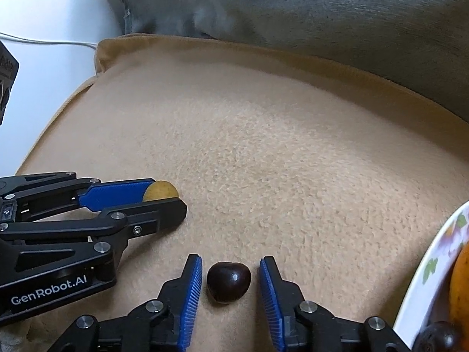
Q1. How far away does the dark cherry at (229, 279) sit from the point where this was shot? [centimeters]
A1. 11.3 cm

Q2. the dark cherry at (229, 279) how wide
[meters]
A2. 0.023 m

